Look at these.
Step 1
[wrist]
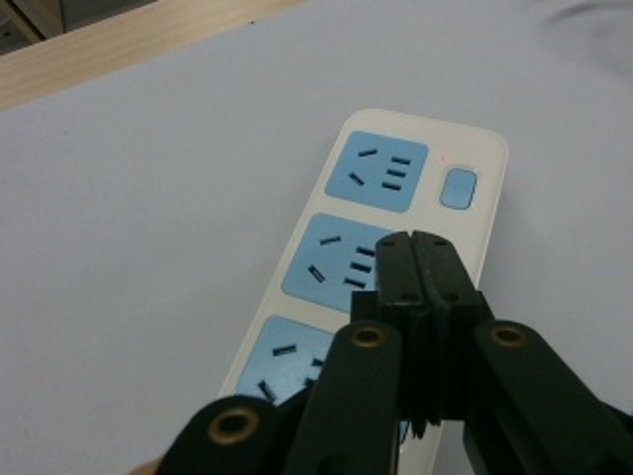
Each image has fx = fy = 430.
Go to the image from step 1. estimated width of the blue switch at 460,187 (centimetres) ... 1.2
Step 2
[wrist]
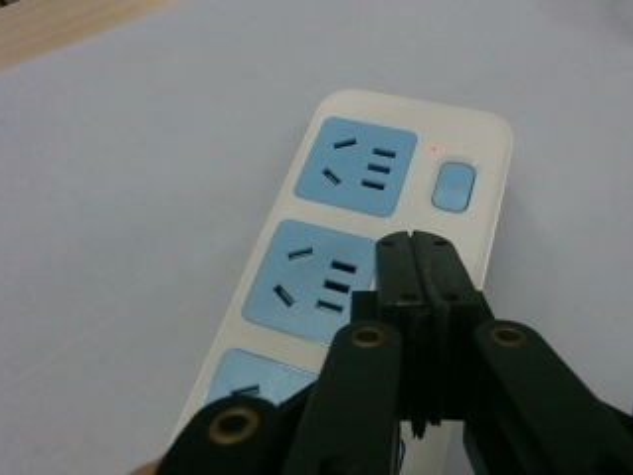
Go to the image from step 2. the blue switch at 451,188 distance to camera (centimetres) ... 13.6
